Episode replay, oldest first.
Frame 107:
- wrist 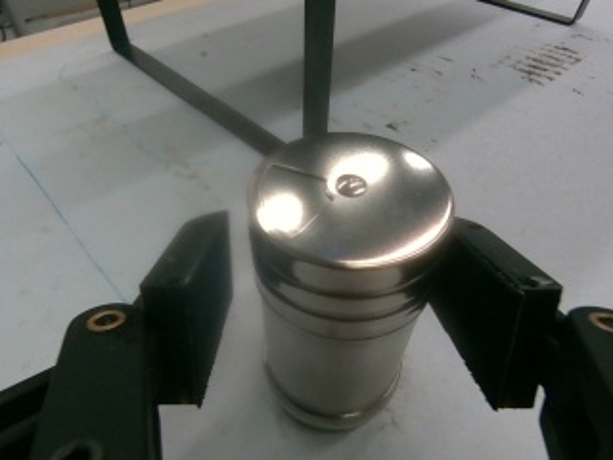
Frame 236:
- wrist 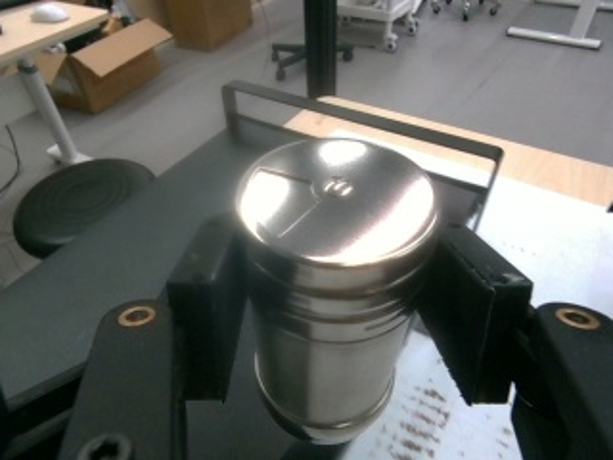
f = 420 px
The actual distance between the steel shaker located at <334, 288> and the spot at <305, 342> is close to 17 mm.
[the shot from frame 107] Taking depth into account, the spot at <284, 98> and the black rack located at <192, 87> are 61 mm apart.
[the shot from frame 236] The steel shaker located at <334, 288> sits 64 mm from the camera.
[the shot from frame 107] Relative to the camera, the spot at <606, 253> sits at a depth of 180 mm.
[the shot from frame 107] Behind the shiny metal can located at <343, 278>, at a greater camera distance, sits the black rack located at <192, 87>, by 203 mm.
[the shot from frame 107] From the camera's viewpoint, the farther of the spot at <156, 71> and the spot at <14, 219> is the spot at <156, 71>.
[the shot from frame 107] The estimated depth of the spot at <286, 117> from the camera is 245 mm.
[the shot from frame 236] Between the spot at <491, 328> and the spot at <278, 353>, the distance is 40 mm.
